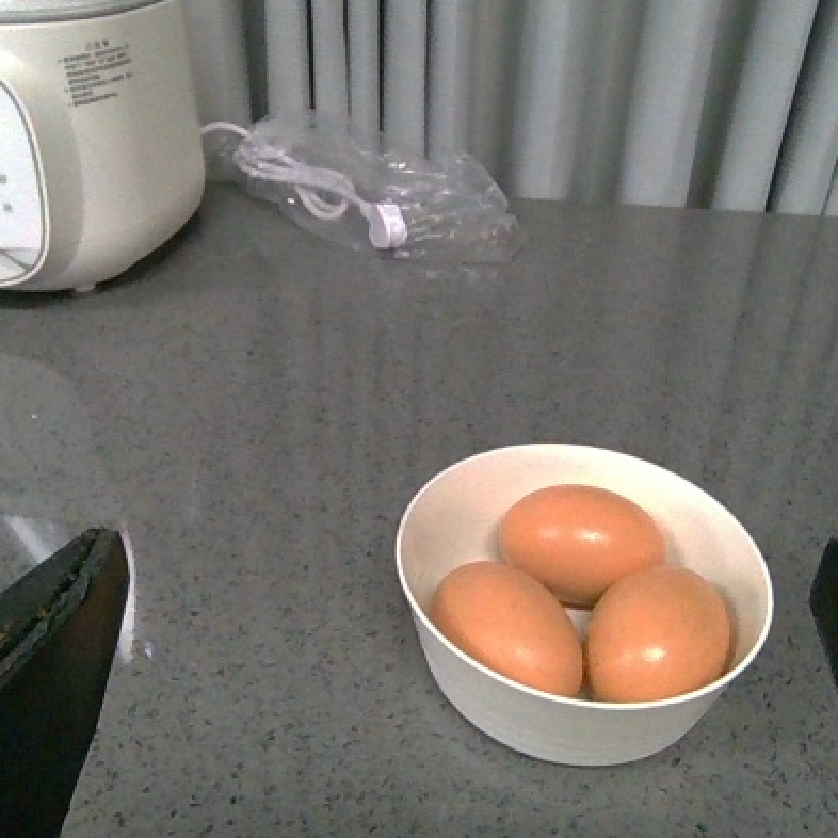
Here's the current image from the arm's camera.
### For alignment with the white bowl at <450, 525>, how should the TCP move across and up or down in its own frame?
The gripper should go 1.4 cm right and 13.0 cm down.

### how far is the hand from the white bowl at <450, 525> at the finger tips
20.7 cm from the fingertips.

